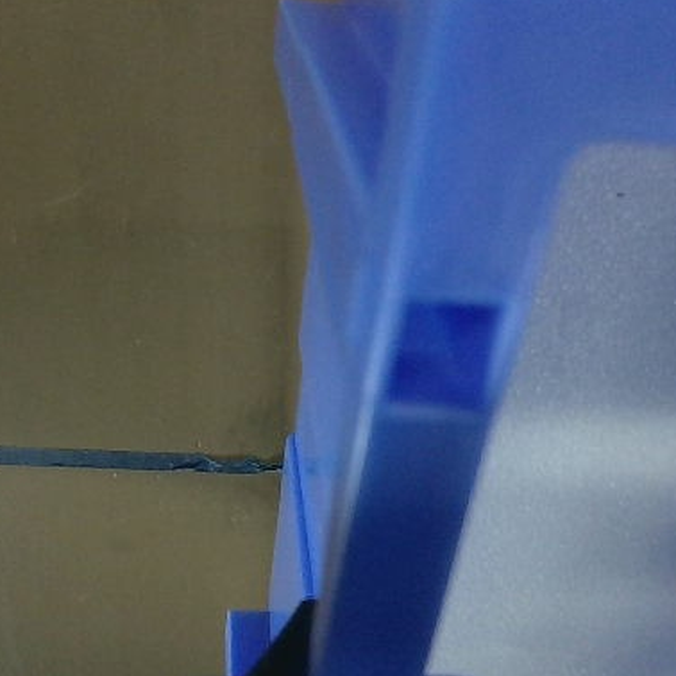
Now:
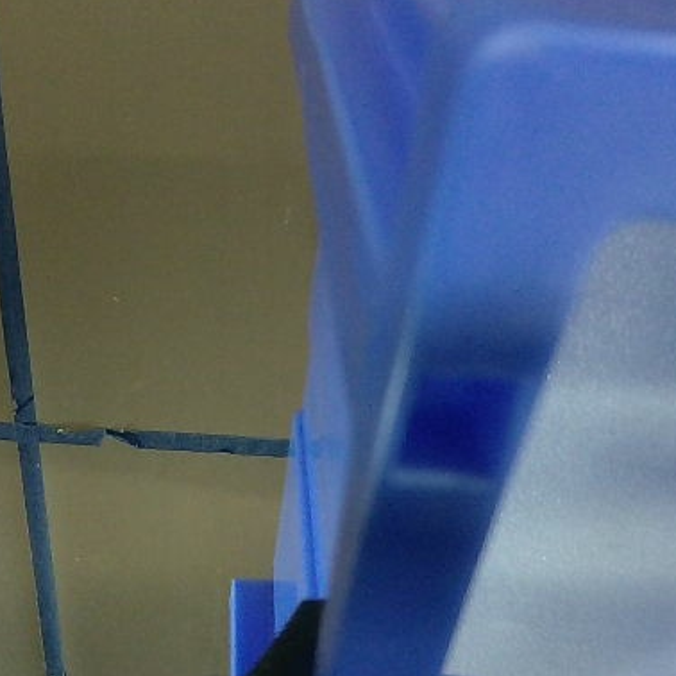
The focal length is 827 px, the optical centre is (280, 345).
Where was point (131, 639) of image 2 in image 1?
out of view
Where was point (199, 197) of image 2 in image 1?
out of view
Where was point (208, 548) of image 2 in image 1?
out of view
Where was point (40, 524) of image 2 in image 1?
out of view
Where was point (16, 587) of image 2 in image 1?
out of view
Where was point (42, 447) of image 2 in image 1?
out of view
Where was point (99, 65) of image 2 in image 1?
out of view
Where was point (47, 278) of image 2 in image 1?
out of view
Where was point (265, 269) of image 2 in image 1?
[3, 284]
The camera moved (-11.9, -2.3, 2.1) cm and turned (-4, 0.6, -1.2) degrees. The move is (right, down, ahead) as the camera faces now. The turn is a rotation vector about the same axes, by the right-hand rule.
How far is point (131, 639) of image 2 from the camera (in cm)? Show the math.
Match in image 1: out of view, so can't triangulate
Depth by eye ≈ 43.6 cm
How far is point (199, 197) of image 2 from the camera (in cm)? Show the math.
Match in image 1: out of view, so can't triangulate
Depth by eye ≈ 32.9 cm
